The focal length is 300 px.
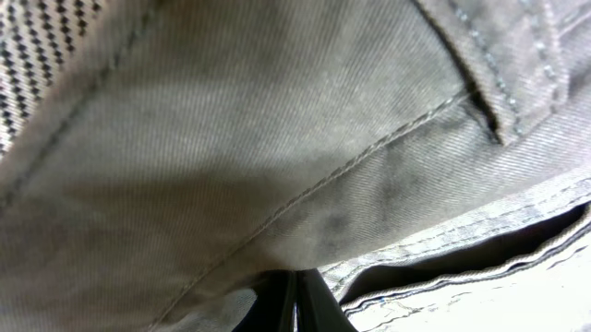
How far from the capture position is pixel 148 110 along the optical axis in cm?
6.1

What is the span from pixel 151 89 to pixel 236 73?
1.7cm

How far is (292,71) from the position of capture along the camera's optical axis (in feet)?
0.203

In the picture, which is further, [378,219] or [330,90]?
[378,219]

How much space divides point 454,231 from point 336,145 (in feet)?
0.198

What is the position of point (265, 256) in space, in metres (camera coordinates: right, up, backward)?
(-0.009, -0.026, -0.087)

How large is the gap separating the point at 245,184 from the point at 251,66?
29 mm

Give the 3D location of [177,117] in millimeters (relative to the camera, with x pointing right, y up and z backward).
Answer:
(-25, 10, -63)

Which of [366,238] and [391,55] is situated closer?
[391,55]

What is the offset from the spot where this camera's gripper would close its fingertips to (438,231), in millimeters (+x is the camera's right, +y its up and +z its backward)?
(50, 11, -9)

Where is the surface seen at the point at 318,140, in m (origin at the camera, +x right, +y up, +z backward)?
(0.005, 0.006, -0.073)

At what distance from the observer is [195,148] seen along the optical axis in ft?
0.220

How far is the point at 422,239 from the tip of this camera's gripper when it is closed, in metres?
0.046

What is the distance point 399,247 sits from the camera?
104mm

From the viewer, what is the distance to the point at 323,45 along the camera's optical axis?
0.200 ft

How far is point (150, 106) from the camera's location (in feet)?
0.199

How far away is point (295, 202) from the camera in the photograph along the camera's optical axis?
0.084 m

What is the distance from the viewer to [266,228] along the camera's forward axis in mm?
85

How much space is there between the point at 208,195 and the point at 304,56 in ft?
0.132

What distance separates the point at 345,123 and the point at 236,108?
26 millimetres

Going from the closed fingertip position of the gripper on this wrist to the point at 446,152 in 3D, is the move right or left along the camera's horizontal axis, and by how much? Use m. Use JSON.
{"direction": "right", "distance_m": 0.041}

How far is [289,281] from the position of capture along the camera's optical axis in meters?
0.078

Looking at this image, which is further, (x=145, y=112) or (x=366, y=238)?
(x=366, y=238)
